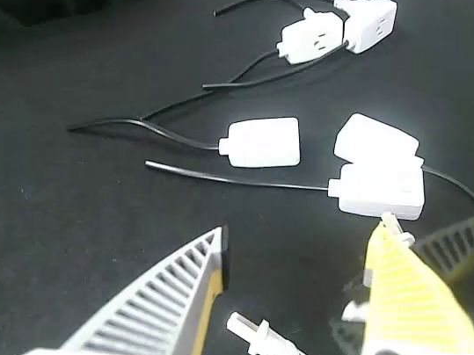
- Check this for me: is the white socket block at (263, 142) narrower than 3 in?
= Yes
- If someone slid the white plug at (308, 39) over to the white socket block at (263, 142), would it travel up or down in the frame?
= down
